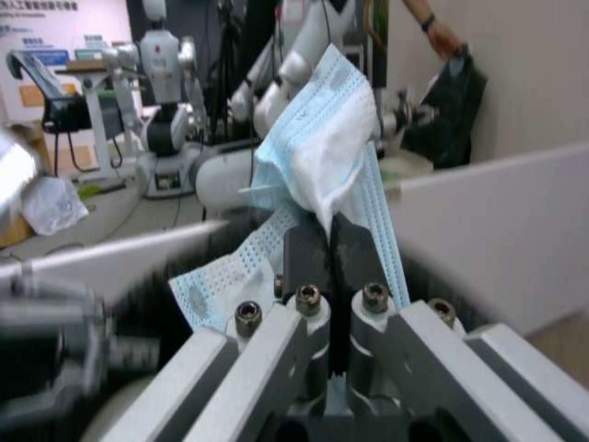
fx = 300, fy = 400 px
**Question:** How far does the surface at [510, 204] lie from the point of view of this shot? (Unit: cm) Format: JSON
**Answer:** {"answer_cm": 70.5}

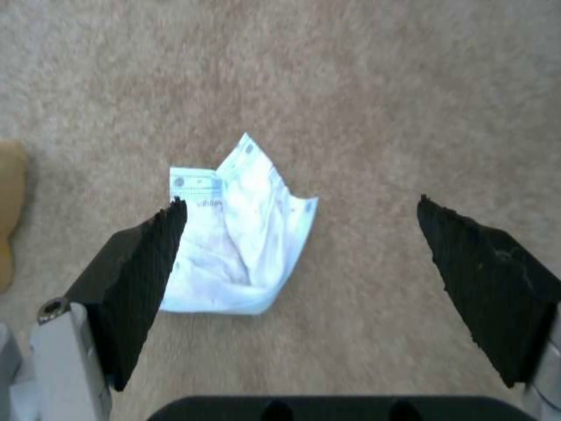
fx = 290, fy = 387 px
**Question:** How far does the surface at [360, 265] lie from the point of view of this shot? (Unit: cm) Format: JSON
**Answer:** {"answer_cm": 24.7}

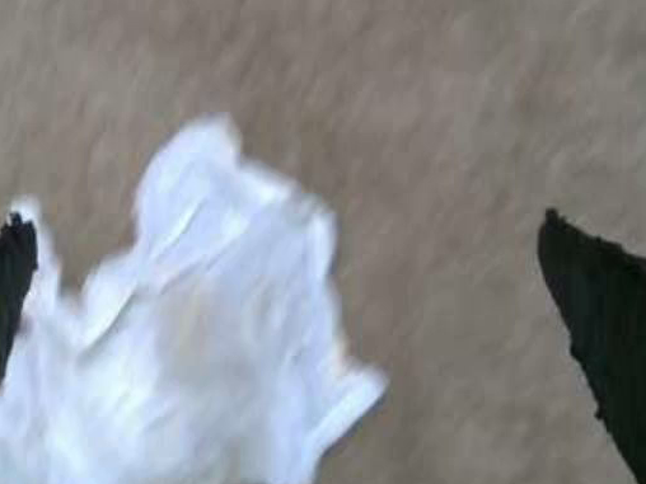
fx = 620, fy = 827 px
**Question:** How far does the surface at [639, 38] lie from the point of view of this shot? (Unit: cm) Format: JSON
**Answer:** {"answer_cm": 25.6}

